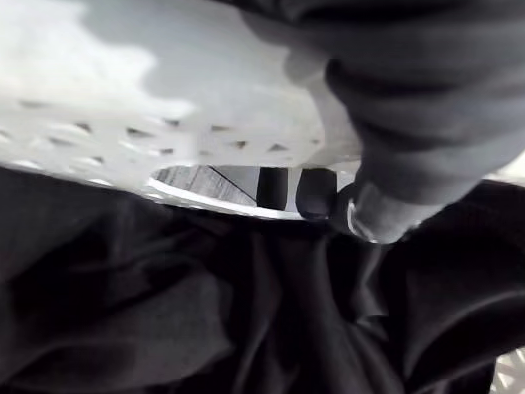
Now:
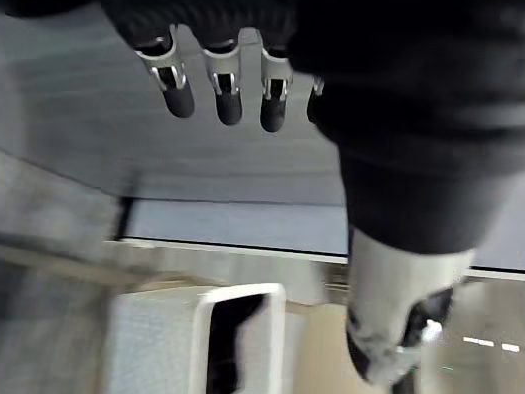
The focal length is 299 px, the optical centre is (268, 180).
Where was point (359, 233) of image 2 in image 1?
on the gripper
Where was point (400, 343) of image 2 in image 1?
moved
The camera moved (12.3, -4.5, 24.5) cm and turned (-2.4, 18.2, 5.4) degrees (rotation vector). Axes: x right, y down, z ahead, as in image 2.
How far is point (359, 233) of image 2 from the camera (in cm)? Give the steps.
Match in image 1: it moves with the camera, so can't triangulate
Depth ≈ 10.3 cm
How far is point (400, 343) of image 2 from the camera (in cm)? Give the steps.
Match in image 1: it moved, so can't triangulate
Depth ≈ 11.3 cm
